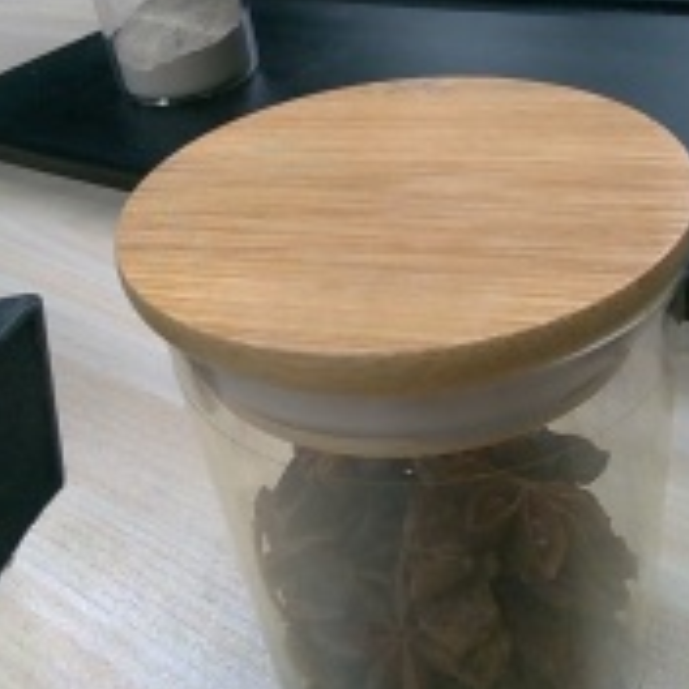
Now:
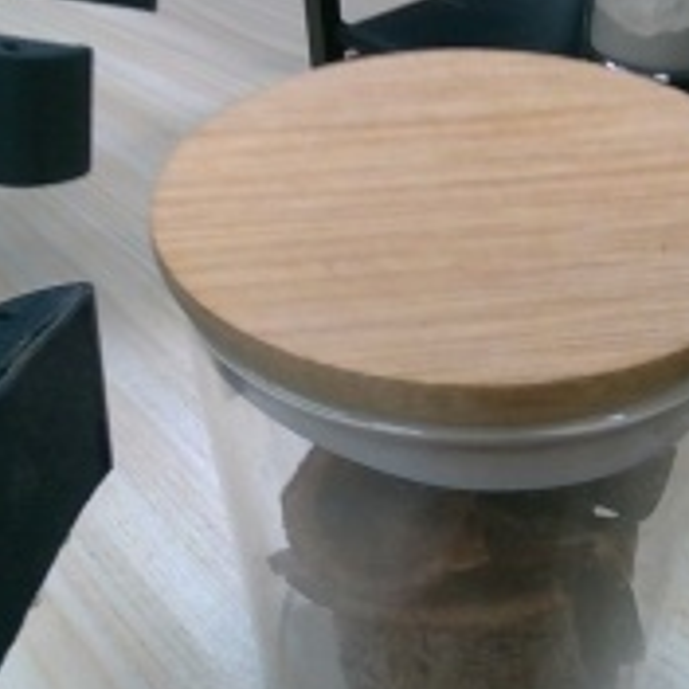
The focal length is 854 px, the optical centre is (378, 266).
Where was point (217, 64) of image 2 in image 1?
out of view
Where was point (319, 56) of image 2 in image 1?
out of view
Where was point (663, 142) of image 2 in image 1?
out of view
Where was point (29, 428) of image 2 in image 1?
on the gripper
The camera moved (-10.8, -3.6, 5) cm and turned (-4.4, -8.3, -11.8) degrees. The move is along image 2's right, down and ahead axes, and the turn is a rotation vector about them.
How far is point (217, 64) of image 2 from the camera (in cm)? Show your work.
Same point in image 1: out of view, so can't triangulate
Depth ≈ 34.0 cm
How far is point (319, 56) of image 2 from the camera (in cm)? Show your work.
Same point in image 1: out of view, so can't triangulate
Depth ≈ 32.3 cm
